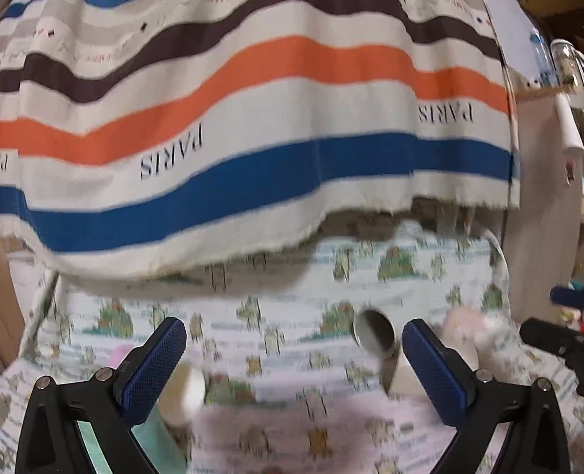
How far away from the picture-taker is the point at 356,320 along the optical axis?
1.236 ft

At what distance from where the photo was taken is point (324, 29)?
0.285 metres

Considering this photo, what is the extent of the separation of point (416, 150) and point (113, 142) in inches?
20.11

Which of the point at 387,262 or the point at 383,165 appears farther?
the point at 387,262

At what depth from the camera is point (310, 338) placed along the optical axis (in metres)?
0.394

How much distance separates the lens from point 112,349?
1.070 ft

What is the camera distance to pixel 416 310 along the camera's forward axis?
350mm

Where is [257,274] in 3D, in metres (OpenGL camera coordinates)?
(-0.053, -0.057, -0.388)

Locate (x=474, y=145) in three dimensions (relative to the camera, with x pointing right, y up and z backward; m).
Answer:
(0.315, 0.161, -0.342)

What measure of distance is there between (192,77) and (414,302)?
47.5 centimetres

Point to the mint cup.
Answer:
(159,450)

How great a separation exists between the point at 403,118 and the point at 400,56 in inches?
4.38

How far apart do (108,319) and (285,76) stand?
1.503ft

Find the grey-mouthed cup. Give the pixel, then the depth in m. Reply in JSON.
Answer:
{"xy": [374, 334], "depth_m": 0.379}

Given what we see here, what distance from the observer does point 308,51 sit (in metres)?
0.265

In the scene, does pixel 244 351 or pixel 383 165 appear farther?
pixel 244 351

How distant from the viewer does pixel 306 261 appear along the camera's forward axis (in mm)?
397

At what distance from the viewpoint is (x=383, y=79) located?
29.8 centimetres
